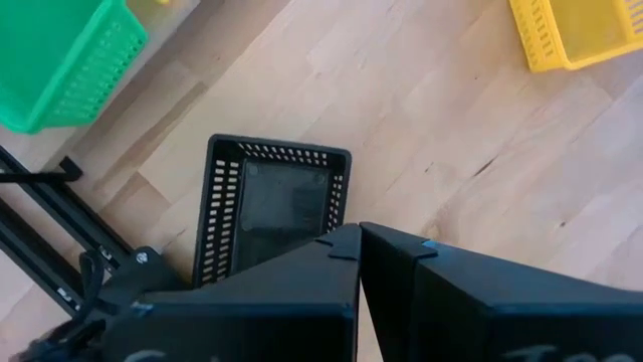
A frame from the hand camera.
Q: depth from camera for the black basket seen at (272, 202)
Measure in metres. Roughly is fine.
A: 0.31 metres.
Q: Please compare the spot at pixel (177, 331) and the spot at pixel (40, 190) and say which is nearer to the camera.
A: The spot at pixel (177, 331).
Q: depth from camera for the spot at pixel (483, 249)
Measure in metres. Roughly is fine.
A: Roughly 0.31 metres from the viewpoint.
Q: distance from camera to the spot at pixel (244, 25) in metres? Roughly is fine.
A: Approximately 0.30 metres.
